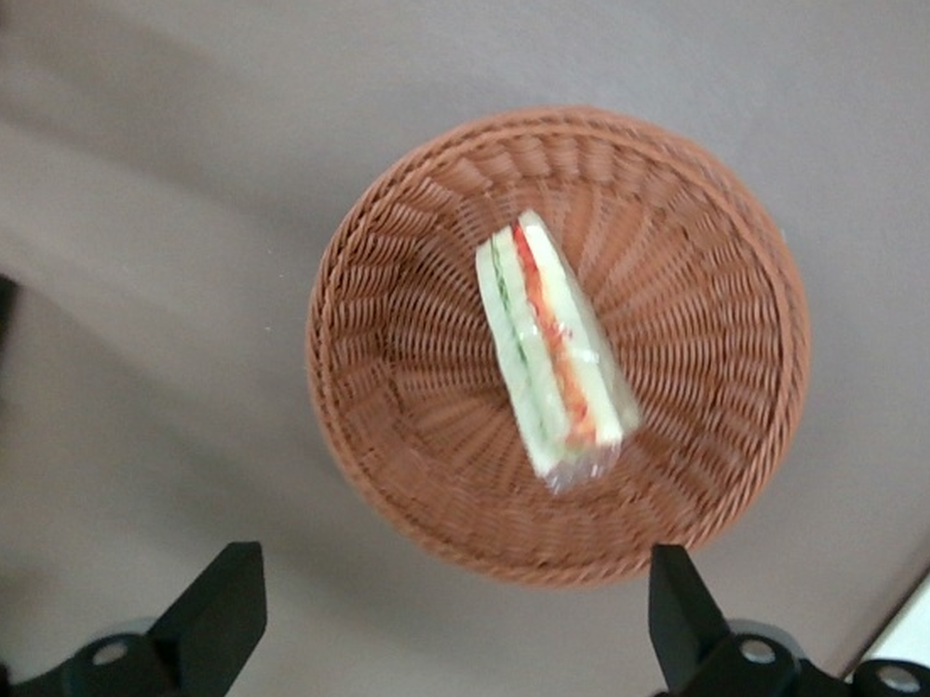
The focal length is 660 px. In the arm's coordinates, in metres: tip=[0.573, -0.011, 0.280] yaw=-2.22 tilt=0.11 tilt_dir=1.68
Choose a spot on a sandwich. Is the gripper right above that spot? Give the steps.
Sandwich: at (547, 351)
Spot straight below the gripper: (512, 359)
Error right in the picture ≈ 0.019 m
Error up in the picture ≈ 0.005 m
Picture right, in the arm's axes = (cos(yaw), sin(yaw)) = (cos(-2.22), sin(-2.22)) = (-0.605, -0.797)
Picture up, in the arm's axes = (-sin(yaw), cos(yaw)) = (0.797, -0.605)
Move = error right × picture right + error up × picture up = 0.019 × (-0.605, -0.797) + 0.005 × (0.797, -0.605) = (-0.008, -0.018) m
Target = tip + move = (0.573, -0.011) + (-0.008, -0.018) = (0.565, -0.029) m
Distance to move = √((-0.008)² + (-0.018)²) = 0.01970 m
Lined up (within 0.02 m)? 0.01970 < 0.02, so yes
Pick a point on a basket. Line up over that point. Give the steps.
Basket: at (709, 286)
Spot straight below the gripper: (512, 359)
Error right in the picture ≈ 0.117 m
Error up in the picture ≈ 0.026 m
Picture right, in the arm's axes = (cos(yaw), sin(yaw)) = (cos(-2.22), sin(-2.22)) = (-0.605, -0.797)
Picture up, in the arm's axes = (-sin(yaw), cos(yaw)) = (0.797, -0.605)
Move = error right × picture right + error up × picture up = 0.117 × (-0.605, -0.797) + 0.026 × (0.797, -0.605) = (-0.050, -0.109) m
Target = tip + move = (0.573, -0.011) + (-0.050, -0.109) = (0.523, -0.120) m
Distance to move = √((-0.050)² + (-0.109)²) = 0.120 m
Lined up already (within 0.02 m)? 0.120 ≥ 0.02, so no
